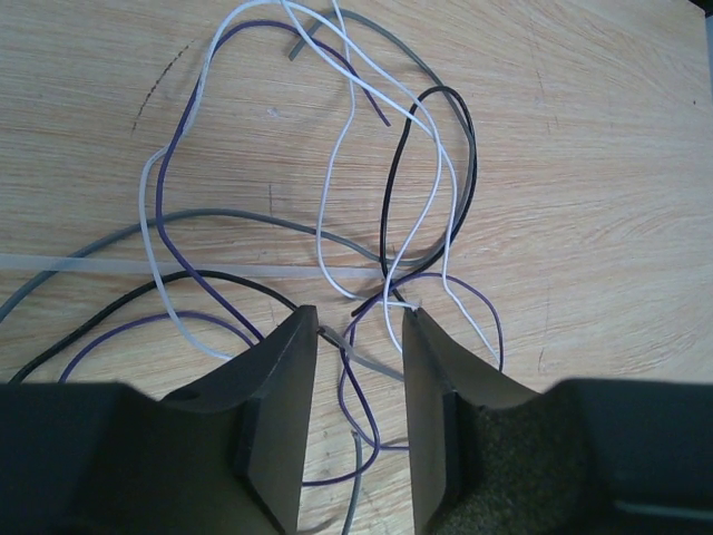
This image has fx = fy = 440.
Relative to the camera, pixel (16, 240) sits at a depth of 13.5 cm.
The pale translucent strip at (134, 265) is at a depth of 15.4 cm.
Of the two, pixel (293, 428) and pixel (623, 289), the farther is pixel (623, 289).
The distance between the lens and pixel (662, 105) is 43.4 cm.
Of pixel (326, 105) and pixel (433, 396), the camera is farther from pixel (326, 105).
The estimated distance from pixel (326, 105) to the pale translucent strip at (134, 265) is 11.2 cm.
Pixel (58, 323) sits 14.1 cm from the camera.
